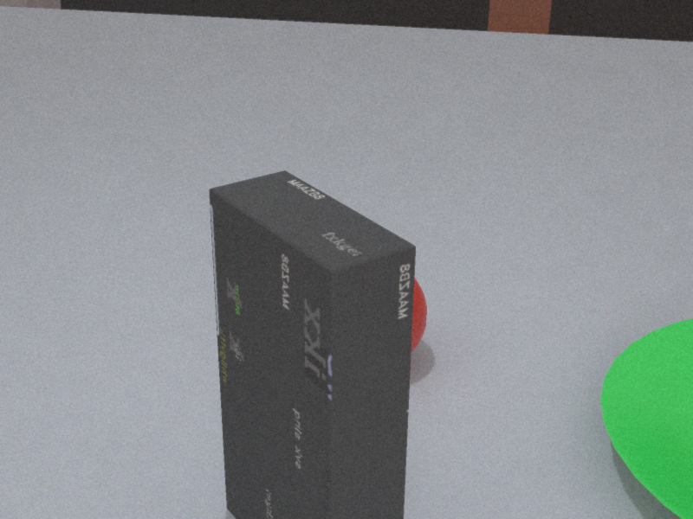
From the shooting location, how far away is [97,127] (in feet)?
3.25

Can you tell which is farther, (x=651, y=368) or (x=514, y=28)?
(x=514, y=28)

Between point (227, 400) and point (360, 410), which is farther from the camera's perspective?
point (227, 400)

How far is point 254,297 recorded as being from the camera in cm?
40.6

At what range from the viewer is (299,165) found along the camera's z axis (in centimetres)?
90.4

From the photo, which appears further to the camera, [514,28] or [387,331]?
[514,28]

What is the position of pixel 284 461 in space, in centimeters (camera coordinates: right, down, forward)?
(-2.6, 8.5, 42.2)

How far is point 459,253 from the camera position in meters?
0.75

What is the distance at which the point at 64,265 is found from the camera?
723 mm

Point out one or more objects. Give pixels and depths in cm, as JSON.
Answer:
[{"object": "box", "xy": [310, 353], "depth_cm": 37.9}]

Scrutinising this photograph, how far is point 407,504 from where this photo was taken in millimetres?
496

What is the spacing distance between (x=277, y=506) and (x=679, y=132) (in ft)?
2.29

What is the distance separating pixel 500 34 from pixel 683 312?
748 millimetres

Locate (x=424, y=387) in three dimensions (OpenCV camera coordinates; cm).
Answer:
(4.6, 7.5, 58.8)

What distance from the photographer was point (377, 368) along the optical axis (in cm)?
38.2

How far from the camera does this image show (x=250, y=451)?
449mm

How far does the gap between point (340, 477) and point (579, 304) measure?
0.33 metres

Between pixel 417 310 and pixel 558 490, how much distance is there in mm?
131
